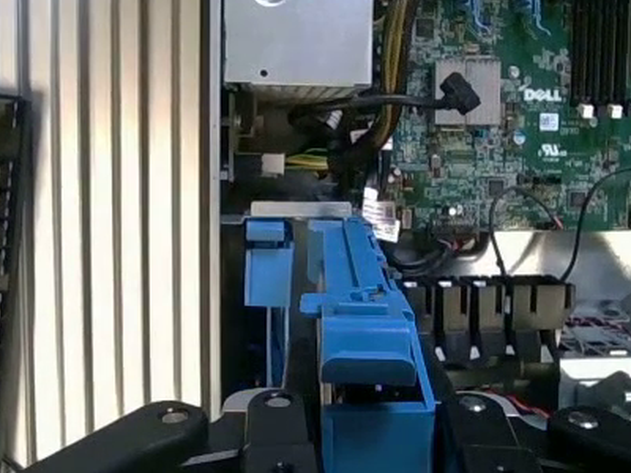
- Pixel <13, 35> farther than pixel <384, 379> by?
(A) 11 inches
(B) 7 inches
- (A) 11 inches
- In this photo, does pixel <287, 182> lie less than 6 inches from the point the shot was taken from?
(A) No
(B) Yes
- (A) No
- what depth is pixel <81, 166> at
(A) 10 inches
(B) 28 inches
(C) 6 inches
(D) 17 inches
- (D) 17 inches
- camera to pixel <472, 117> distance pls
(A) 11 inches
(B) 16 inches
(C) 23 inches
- (B) 16 inches
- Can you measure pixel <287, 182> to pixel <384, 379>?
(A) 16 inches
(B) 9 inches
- (B) 9 inches
